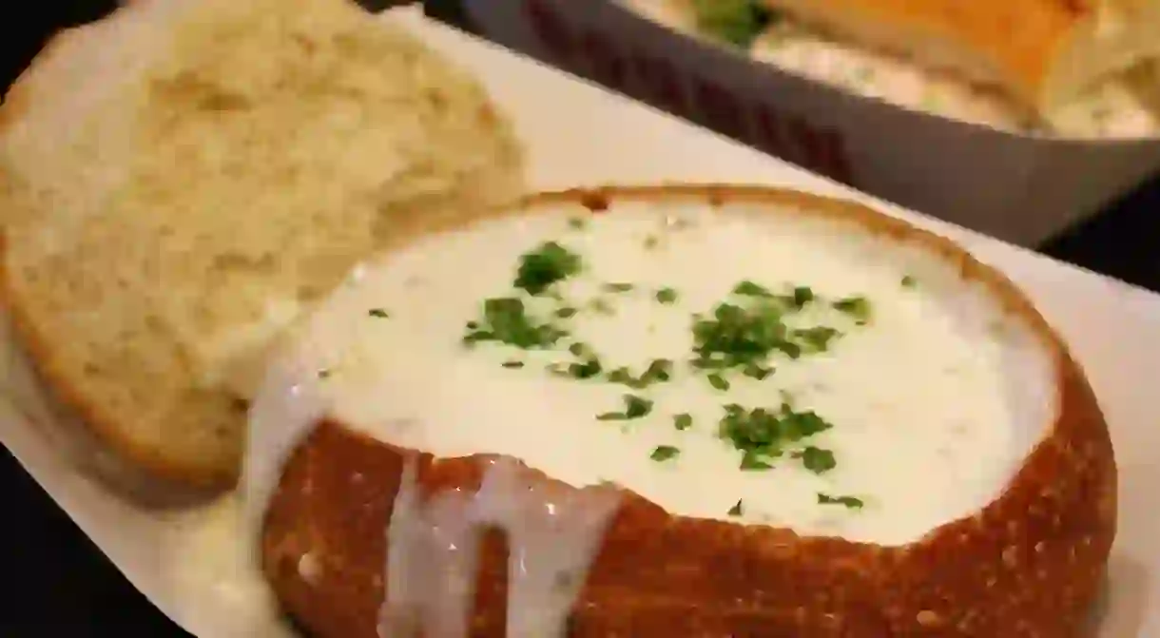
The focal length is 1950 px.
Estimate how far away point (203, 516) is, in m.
0.325
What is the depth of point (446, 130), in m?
0.378
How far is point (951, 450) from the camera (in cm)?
27.9
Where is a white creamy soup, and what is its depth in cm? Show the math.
Position in the image: (681, 364)
Edge pixels: (299, 341), (1053, 394)
Span in pixels = sqrt((1053 - 299)**2 + (394 - 341)**2) = 756 px
Real span ~ 11.5 cm
Depth = focal length * real span / span in pixels = 1950 * 11.5 / 756 = 29.7 cm
